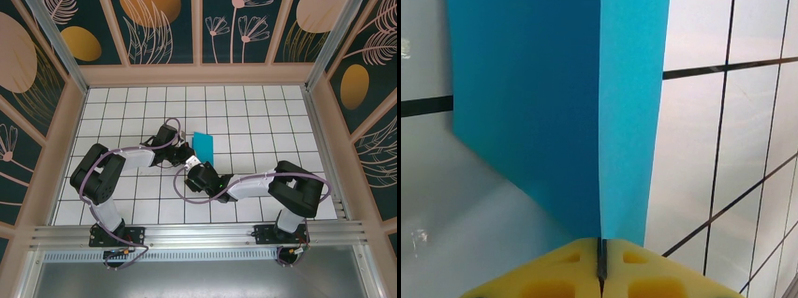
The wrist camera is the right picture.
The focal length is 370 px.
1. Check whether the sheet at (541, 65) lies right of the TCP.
no
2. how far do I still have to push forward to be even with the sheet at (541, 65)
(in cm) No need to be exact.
roughly 1 centimeter
